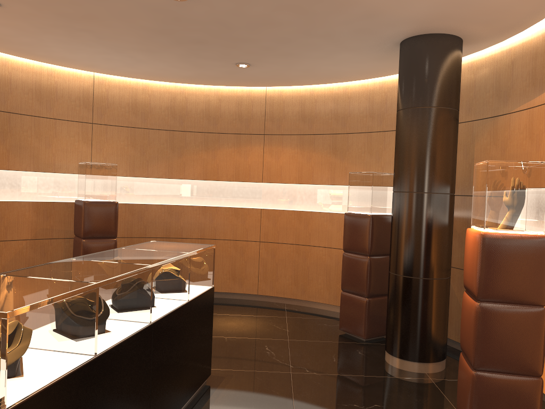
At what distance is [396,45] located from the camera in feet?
16.2

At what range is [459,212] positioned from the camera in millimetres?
5385

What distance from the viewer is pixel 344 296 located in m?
5.81

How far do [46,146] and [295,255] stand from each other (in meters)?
3.86

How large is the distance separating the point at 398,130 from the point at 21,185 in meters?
4.87

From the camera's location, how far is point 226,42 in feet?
16.8

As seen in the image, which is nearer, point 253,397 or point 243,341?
point 253,397

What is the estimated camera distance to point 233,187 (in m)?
7.40

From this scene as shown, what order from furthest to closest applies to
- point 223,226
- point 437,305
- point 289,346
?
point 223,226, point 289,346, point 437,305

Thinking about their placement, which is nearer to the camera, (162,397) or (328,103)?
(162,397)

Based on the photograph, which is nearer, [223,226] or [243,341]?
[243,341]

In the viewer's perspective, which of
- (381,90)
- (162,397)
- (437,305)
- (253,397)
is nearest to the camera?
(162,397)

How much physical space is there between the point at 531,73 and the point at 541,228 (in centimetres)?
191

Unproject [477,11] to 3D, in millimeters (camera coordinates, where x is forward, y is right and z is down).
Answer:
(3987, 1729, -1630)

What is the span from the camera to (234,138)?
737 centimetres

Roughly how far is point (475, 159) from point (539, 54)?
1.26 m

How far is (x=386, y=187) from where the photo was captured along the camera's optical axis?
222 inches

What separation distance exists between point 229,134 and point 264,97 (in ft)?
2.60

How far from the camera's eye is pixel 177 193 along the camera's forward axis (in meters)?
7.35

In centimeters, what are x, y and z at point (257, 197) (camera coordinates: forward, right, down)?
(735, -24, -11)

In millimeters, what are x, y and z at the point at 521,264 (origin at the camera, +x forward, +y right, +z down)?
(3218, 1700, 408)

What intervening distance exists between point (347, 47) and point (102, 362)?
404cm

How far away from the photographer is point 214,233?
7.42 m
